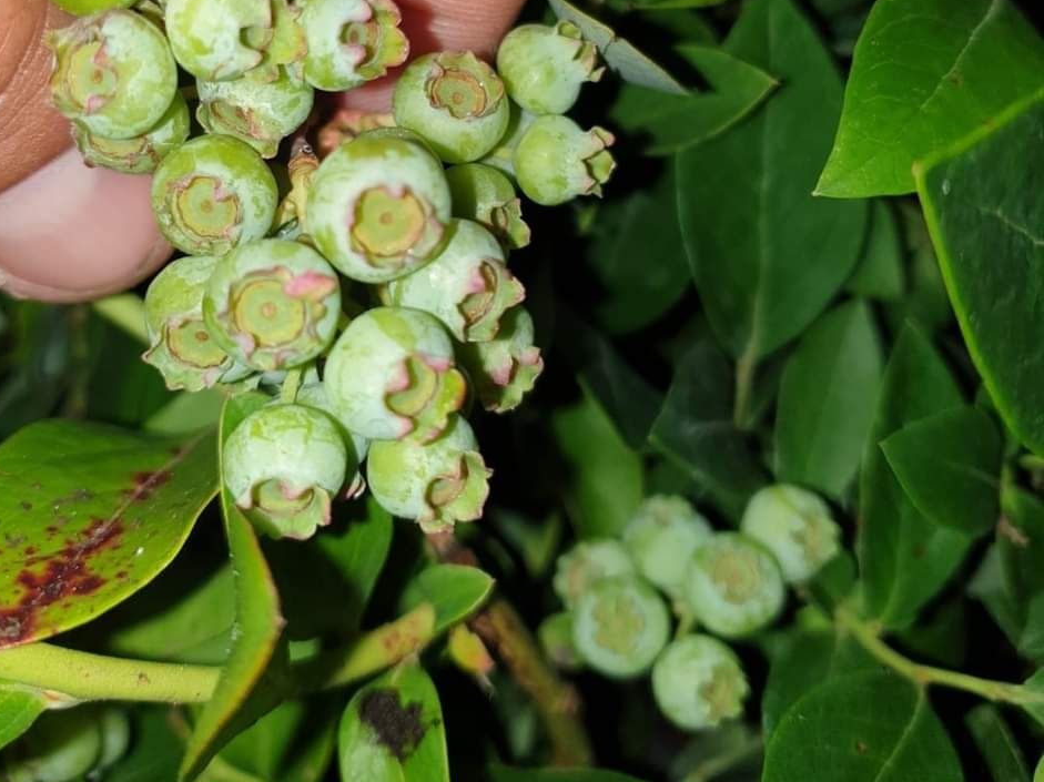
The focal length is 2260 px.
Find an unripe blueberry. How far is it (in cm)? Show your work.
Location: (378, 206)
Edges: (343, 274), (413, 141)
Span in pixels = √((413 - 343)² + (274 - 141)²) = 150 px
Real span ≈ 1.1 cm
Distance from the camera = focal length × real span / span in pixels = 2260 × 1.1 / 150 = 16.6 cm
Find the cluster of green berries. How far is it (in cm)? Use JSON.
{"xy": [333, 226], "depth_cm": 16.4}
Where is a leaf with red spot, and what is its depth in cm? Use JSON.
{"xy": [74, 525], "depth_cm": 17.7}
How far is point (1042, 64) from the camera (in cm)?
18.8
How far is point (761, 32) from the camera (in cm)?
22.3
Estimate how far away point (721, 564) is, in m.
0.217
